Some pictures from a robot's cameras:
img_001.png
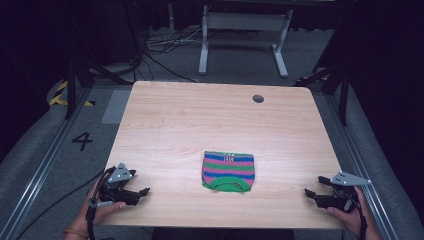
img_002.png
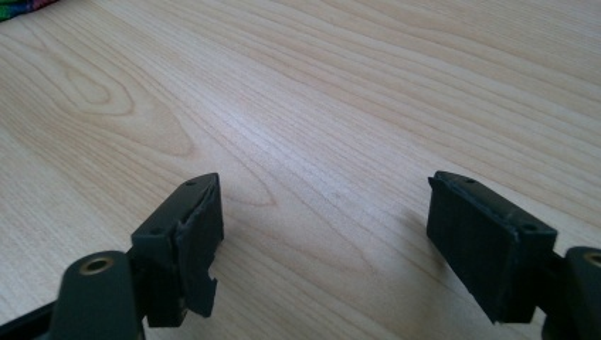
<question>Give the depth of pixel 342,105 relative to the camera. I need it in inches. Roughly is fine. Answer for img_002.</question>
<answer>~5 inches</answer>
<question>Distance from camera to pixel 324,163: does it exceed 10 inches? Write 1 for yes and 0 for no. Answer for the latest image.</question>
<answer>0</answer>
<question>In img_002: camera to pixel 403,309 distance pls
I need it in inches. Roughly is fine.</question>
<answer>~4 inches</answer>
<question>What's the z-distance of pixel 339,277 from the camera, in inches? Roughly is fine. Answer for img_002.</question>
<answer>~4 inches</answer>
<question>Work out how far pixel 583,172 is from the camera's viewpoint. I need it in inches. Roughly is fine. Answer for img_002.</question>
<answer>~5 inches</answer>
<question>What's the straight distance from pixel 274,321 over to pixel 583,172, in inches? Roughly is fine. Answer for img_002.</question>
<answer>~5 inches</answer>
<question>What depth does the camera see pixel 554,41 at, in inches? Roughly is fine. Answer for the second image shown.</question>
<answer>~6 inches</answer>
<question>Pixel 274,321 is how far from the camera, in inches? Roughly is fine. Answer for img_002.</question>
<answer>~4 inches</answer>
